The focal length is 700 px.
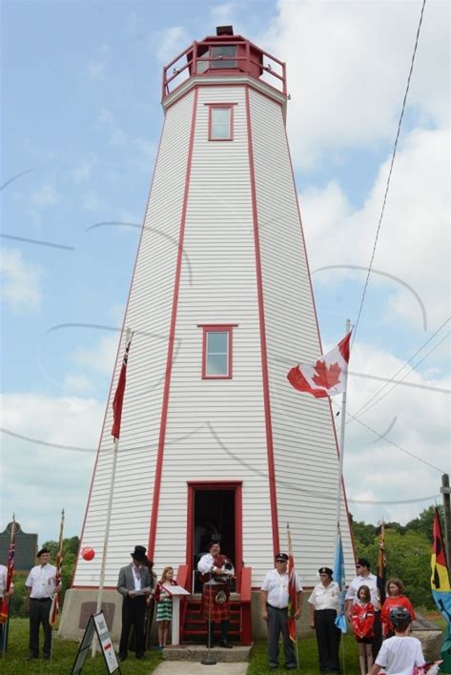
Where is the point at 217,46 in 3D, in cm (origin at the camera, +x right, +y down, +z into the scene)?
(-23, -896, 2163)

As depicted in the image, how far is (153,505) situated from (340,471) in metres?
4.76

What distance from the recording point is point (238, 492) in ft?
49.2

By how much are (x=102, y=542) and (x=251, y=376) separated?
16.5 ft

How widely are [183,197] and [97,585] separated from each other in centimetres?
977

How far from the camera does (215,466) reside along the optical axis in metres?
15.3

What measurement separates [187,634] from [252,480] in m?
3.34

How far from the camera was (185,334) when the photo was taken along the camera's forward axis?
1669cm

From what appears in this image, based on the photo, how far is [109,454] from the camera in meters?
16.9

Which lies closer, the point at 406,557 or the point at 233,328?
the point at 233,328

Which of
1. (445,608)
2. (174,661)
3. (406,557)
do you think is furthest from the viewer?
(406,557)

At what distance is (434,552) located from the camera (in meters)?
10.2

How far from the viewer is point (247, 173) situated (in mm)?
18781

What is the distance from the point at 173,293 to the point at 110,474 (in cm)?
459

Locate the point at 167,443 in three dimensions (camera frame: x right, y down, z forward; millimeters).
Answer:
(-1283, 2345, 15517)

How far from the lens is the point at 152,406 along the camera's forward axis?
1624cm

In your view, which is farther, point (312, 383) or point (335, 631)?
point (312, 383)

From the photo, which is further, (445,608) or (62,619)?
(62,619)

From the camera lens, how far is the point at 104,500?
641 inches

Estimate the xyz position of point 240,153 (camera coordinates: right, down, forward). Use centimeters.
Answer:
(42, -502, 1914)

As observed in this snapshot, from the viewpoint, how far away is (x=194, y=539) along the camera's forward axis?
60.7ft

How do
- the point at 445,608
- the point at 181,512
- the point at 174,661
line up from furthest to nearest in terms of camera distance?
the point at 181,512 > the point at 174,661 > the point at 445,608

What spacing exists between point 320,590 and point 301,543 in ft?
14.3
